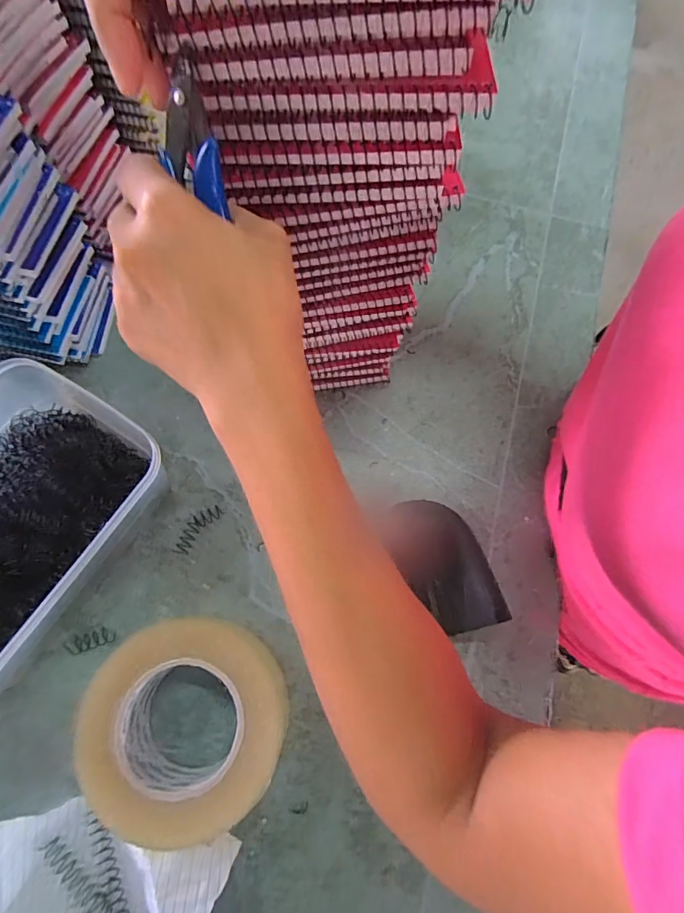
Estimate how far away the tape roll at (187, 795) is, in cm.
31.7
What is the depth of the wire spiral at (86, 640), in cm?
35.0
